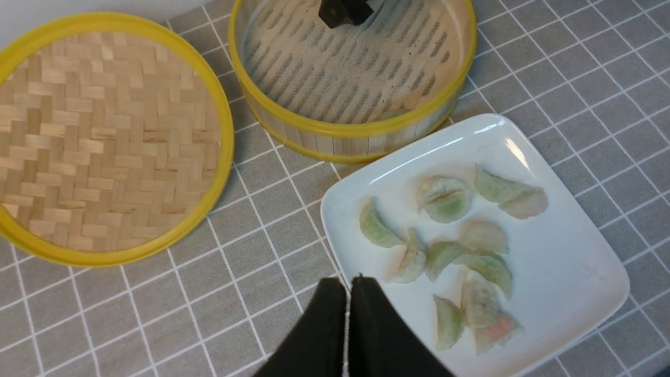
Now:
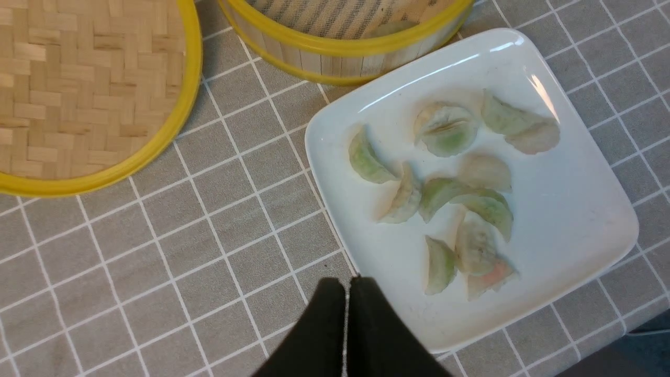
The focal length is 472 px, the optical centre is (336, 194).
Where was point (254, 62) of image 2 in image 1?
[277, 148]
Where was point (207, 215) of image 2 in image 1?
[234, 281]
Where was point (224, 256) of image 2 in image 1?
[248, 318]
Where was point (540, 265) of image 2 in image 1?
[542, 320]
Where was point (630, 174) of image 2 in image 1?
[618, 235]
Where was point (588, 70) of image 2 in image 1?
[569, 146]
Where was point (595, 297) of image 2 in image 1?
[599, 350]
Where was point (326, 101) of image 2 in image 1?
[339, 178]
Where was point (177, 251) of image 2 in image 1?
[206, 314]
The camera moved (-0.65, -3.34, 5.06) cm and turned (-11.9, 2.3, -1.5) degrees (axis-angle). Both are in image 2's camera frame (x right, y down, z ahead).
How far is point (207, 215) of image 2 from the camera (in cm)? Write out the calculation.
Same point in image 1: (234, 281)
Lens distortion: small
With the camera's turn undone = (234, 281) rotated by (11.9, -2.3, 1.5) degrees = (215, 179)
Disparity in y = 179 − 215 = -36 px
Pixels from centre = 179 − 194 = -15 px
Depth = (focal length × move down − pixels from centre × move ahead) ÷ disparity = (472 × (-3.34) − (-15) × 5.06) ÷ (-36) = (-1576.48 − (-75.9)) ÷ (-36) = -1500.58 ÷ (-36) = 41.7 cm
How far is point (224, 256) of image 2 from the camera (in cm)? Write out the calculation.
Same point in image 1: (248, 318)
Lens distortion: small
With the camera's turn undone = (248, 318) rotated by (11.9, -2.3, 1.5) degrees = (229, 215)
Disparity in y = 215 − 256 = -41 px
Pixels from centre = 215 − 194 = 21 px
Depth = (focal length × move down − pixels from centre × move ahead) ÷ disparity = (472 × (-3.34) − 21 × 5.06) ÷ (-41) = (-1576.48 − 106.26) ÷ (-41) = -1682.74 ÷ (-41) = 41.0 cm
